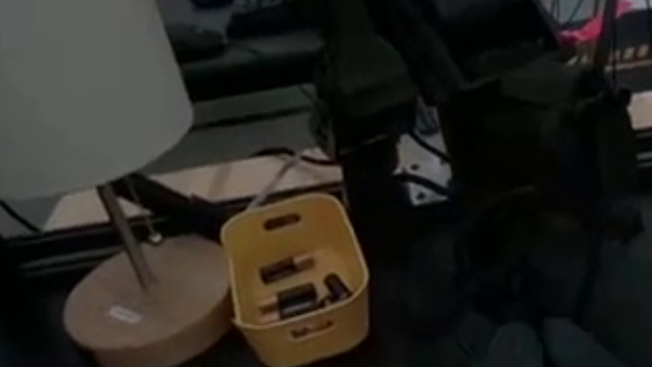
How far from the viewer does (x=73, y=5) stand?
1.418 feet

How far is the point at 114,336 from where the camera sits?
1.812ft

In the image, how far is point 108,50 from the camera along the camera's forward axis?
0.45 m

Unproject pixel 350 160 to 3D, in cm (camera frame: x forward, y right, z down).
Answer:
(62.8, 2.5, -2.0)

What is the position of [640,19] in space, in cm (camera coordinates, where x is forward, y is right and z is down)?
(316.9, 155.2, -82.1)

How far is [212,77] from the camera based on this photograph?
935 millimetres

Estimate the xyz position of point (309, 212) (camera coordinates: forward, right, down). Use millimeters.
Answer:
(622, -12, 27)

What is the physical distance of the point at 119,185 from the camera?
2.041ft

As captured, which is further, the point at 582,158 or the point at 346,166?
the point at 346,166

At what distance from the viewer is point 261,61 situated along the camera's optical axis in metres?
0.92

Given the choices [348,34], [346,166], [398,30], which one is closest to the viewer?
[398,30]

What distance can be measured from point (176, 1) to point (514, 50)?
86.2 cm

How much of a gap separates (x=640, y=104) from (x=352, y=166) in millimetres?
372

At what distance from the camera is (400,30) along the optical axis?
392mm

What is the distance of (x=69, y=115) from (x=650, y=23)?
3.10 meters

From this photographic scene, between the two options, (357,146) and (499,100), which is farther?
(357,146)

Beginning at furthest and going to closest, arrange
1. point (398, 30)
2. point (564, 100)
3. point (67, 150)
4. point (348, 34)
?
point (348, 34)
point (67, 150)
point (398, 30)
point (564, 100)

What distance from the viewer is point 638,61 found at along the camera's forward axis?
277.0 centimetres

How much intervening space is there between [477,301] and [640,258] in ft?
0.66

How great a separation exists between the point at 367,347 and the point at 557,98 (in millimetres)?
279

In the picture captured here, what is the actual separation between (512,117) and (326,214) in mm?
291

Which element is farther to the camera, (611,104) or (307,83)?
(307,83)

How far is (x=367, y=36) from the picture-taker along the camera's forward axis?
56.4 cm
